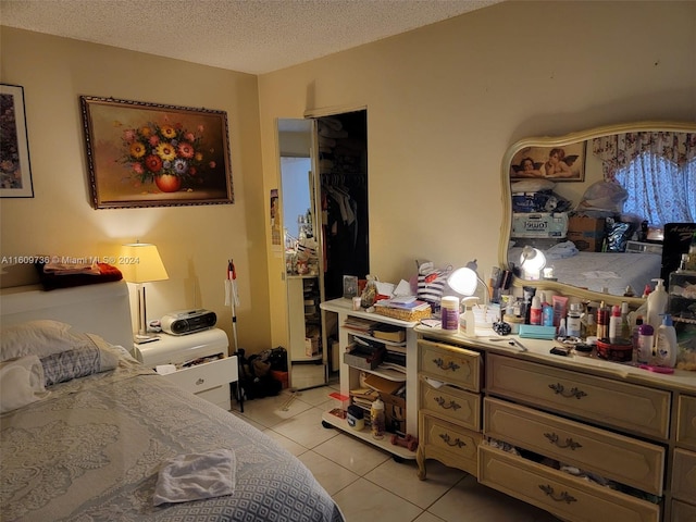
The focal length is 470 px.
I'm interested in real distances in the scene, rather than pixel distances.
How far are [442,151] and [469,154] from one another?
0.59 feet

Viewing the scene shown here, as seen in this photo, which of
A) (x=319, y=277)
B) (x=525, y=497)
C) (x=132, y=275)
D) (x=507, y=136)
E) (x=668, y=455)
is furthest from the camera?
(x=319, y=277)

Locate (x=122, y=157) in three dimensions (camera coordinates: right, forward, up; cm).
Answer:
(-145, 302, 67)

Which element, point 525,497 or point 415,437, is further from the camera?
point 415,437

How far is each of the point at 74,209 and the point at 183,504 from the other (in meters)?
2.18

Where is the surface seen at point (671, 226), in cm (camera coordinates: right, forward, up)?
(133, 194, 14)

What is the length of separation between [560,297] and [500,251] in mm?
390

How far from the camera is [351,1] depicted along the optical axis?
2.34 m

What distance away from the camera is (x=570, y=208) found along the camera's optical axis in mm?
2229

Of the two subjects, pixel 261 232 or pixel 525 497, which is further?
pixel 261 232

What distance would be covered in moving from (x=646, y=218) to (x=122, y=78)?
3.05 metres

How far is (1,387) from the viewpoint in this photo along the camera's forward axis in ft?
6.39

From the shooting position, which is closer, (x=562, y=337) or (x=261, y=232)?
(x=562, y=337)

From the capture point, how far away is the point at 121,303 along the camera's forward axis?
286 cm

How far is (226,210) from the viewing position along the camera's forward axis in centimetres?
358

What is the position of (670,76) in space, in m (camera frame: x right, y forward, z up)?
(1.34, 1.95, 0.76)

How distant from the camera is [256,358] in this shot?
368 cm

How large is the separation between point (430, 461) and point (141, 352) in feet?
5.91

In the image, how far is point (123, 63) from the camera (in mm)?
2998

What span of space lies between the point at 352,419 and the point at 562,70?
220cm

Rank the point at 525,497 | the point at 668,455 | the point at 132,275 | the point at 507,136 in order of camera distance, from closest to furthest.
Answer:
the point at 668,455, the point at 525,497, the point at 507,136, the point at 132,275

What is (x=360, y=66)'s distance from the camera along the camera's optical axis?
3051 mm

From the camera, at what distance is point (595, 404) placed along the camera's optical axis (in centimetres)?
185
